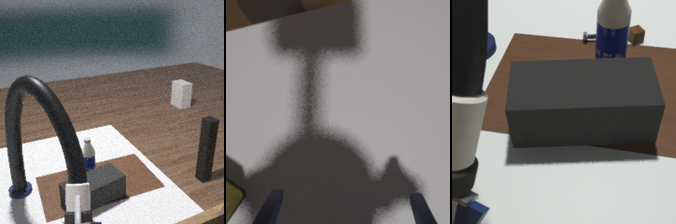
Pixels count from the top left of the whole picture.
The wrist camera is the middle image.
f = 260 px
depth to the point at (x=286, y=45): 7.4 inches
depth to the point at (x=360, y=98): 7.2 inches
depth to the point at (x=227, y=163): 6.8 inches
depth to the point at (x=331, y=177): 6.8 inches
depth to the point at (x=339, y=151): 6.9 inches
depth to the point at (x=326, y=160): 6.9 inches
